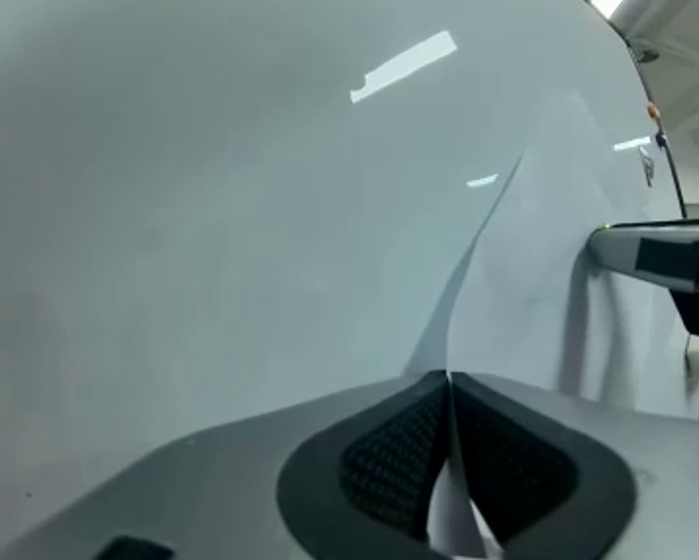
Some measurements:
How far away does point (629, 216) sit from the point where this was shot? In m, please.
Approx. 0.189m.
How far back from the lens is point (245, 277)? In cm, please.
Approx. 10.4cm.
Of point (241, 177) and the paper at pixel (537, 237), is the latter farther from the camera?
Yes.
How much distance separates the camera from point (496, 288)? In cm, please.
Approx. 13.3cm.
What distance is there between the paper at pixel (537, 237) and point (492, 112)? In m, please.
Approx. 0.083m.
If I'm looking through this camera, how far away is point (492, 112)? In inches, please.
Approx. 5.7in.
